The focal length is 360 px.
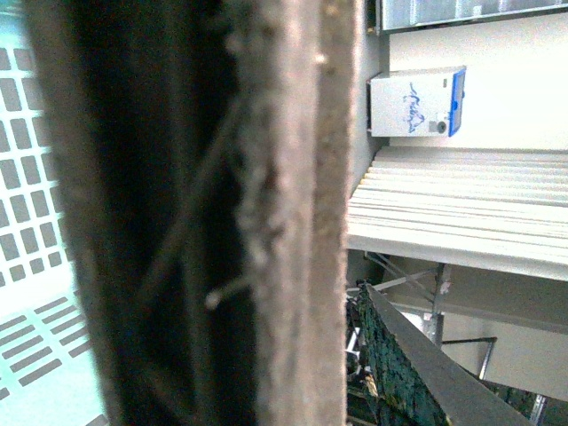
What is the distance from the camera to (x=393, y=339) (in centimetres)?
7.5

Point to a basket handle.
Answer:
(223, 223)

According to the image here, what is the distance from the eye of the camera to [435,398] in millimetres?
61

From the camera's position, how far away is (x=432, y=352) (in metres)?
0.072

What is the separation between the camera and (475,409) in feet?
0.191
